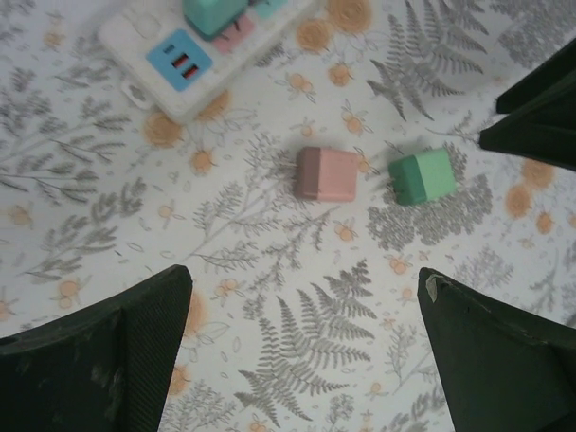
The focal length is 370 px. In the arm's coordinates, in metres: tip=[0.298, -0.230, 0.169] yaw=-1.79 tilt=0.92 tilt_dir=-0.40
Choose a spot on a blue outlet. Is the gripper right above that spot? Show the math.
Blue outlet: at (177, 57)
Spot straight below the gripper: (260, 256)
Offset right in the picture: about -0.064 m
Offset up in the picture: about 0.143 m
Picture right, in the arm's axes = (cos(yaw), sin(yaw)) = (cos(-1.79), sin(-1.79)) = (-0.217, -0.976)
Picture up, in the arm's axes = (-sin(yaw), cos(yaw)) = (0.976, -0.217)
Move = offset right * picture right + offset up * picture up = -0.064 * (-0.217, -0.976) + 0.143 * (0.976, -0.217) = (0.153, 0.031) m
Target = tip + move = (0.298, -0.230) + (0.153, 0.031) = (0.451, -0.199) m
Length of the move = sqrt(0.153^2 + 0.031^2) = 0.156 m
Lined up (within 0.02 m)? 0.156 >= 0.02, so no
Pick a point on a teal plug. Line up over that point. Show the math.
Teal plug: at (422, 175)
Spot straight below the gripper: (260, 256)
Offset right in the picture: about 0.132 m
Offset up in the picture: about 0.067 m
Picture right, in the arm's axes = (cos(yaw), sin(yaw)) = (cos(-1.79), sin(-1.79)) = (-0.217, -0.976)
Picture up, in the arm's axes = (-sin(yaw), cos(yaw)) = (0.976, -0.217)
Move = offset right * picture right + offset up * picture up = 0.132 * (-0.217, -0.976) + 0.067 * (0.976, -0.217) = (0.037, -0.143) m
Target = tip + move = (0.298, -0.230) + (0.037, -0.143) = (0.335, -0.373) m
Length of the move = sqrt(0.037^2 + (-0.143)^2) = 0.148 m
Lined up to begin with (within 0.02 m)? 0.148 >= 0.02, so no
